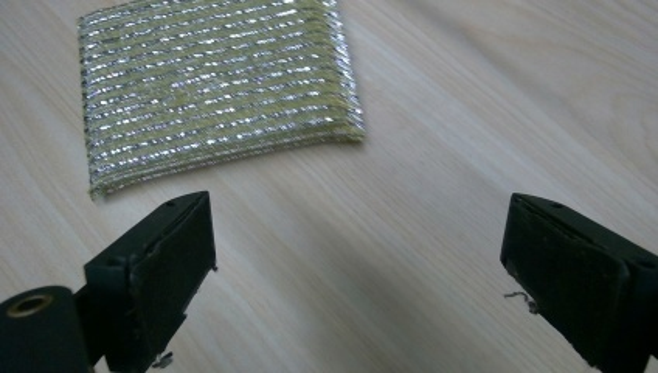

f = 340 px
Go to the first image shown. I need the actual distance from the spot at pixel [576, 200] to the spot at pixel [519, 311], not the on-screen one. 5.3cm
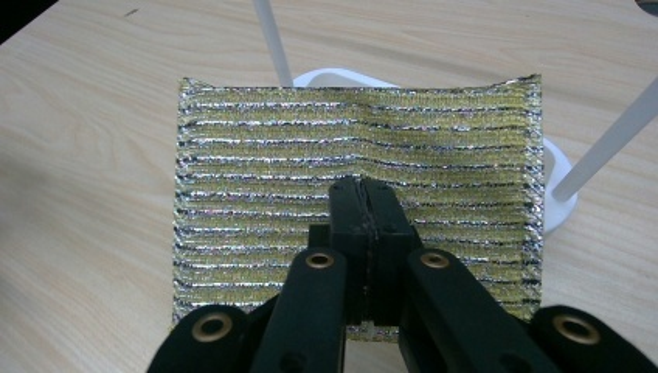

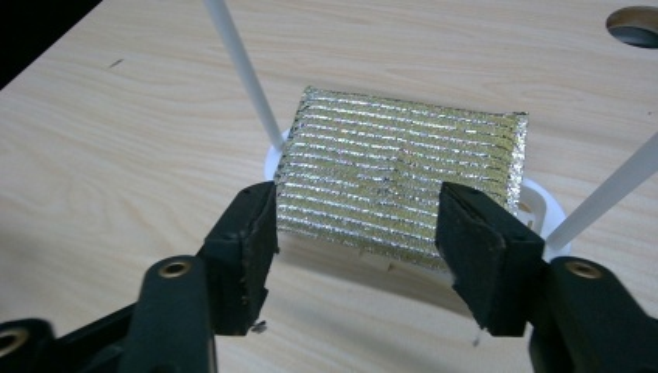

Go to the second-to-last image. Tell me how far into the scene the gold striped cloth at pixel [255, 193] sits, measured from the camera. 10.6cm
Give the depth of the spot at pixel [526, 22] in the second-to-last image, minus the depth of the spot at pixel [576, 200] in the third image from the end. 11.0cm
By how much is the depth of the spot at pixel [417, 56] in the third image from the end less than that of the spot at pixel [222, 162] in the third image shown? 8.8cm
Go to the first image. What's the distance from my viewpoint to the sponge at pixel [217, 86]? 15.4cm
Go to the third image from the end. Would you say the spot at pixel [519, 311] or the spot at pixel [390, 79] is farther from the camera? the spot at pixel [390, 79]
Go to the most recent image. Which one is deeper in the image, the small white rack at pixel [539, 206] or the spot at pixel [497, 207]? the small white rack at pixel [539, 206]
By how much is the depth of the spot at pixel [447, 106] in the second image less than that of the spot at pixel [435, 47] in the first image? 5.6cm
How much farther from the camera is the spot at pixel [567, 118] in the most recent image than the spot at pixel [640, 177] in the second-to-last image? 4.1cm
